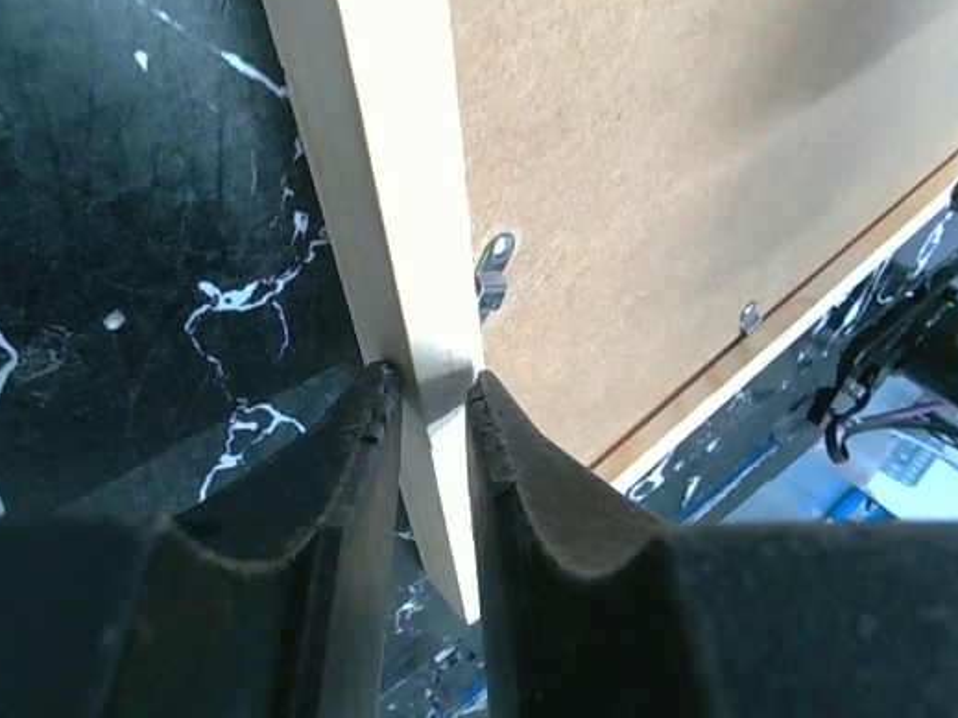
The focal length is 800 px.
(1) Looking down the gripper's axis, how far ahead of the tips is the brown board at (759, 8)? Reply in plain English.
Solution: The along-axis distance from the fingertips to the brown board at (759, 8) works out to 6.9 cm.
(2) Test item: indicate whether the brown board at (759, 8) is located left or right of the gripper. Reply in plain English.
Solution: In the photo, the brown board at (759, 8) is found to the right of the gripper.
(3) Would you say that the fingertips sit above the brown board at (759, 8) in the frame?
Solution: No.
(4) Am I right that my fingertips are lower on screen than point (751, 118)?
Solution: Yes.
